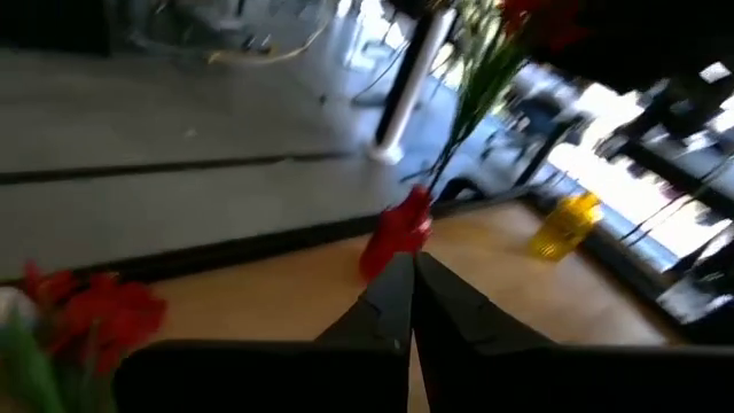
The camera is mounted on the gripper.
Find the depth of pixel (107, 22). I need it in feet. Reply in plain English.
7.7 feet, roughly.
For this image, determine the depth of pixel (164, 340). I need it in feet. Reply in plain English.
Roughly 1.0 feet from the viewpoint.
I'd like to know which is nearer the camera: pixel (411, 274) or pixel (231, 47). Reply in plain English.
Pixel (411, 274) is the nearer one.
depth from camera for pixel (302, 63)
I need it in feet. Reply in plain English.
I'd estimate 11.3 feet.
